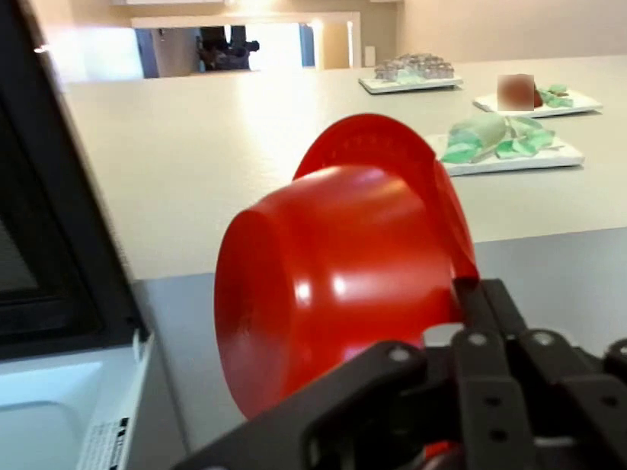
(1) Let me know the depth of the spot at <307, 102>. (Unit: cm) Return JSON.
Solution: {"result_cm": 123.2}
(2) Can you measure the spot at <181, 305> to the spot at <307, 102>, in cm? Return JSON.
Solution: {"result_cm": 76.3}
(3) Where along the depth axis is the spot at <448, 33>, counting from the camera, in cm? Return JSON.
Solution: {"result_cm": 389.4}
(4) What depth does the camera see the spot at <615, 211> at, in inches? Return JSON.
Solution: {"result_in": 24.9}
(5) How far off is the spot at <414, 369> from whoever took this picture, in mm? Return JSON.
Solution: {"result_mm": 114}
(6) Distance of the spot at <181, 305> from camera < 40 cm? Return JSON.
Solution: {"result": false}
